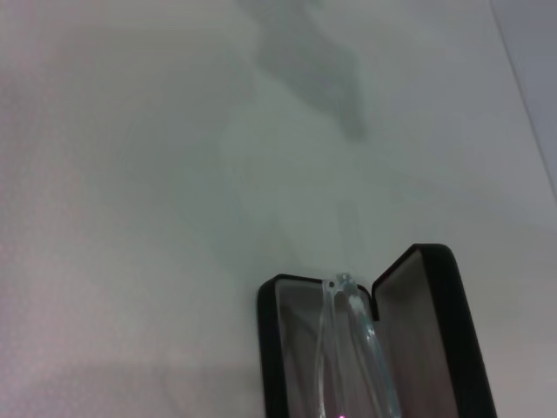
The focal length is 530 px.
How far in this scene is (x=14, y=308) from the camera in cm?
18.0

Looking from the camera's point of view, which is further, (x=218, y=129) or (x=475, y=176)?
(x=475, y=176)

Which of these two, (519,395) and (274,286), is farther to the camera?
(519,395)

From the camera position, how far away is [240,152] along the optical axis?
275 millimetres

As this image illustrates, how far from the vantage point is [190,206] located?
0.24m

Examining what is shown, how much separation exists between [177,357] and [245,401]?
3.5 centimetres

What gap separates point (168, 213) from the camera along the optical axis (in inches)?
9.15

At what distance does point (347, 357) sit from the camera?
246 mm

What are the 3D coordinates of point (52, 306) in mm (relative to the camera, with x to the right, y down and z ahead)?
(-82, 34, 188)

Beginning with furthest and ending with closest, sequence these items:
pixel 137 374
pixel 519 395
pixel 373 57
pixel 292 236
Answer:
pixel 373 57, pixel 519 395, pixel 292 236, pixel 137 374

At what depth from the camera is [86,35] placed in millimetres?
244

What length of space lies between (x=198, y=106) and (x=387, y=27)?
0.762ft

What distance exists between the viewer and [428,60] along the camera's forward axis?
459mm

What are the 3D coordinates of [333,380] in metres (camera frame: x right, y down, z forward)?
(0.022, 0.077, 0.239)

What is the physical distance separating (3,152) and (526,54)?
53.6 cm

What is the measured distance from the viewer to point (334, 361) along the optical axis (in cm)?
24.3

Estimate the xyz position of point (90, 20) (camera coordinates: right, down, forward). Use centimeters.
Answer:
(-9.1, -8.9, 24.9)

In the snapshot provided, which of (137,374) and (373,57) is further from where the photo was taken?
(373,57)

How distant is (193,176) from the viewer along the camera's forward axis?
0.818ft

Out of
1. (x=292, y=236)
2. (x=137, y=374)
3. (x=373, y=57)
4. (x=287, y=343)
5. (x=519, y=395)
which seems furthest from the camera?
(x=373, y=57)

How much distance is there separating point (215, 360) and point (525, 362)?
242 mm

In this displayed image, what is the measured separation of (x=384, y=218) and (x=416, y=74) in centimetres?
16.3

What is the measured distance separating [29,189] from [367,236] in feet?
0.61
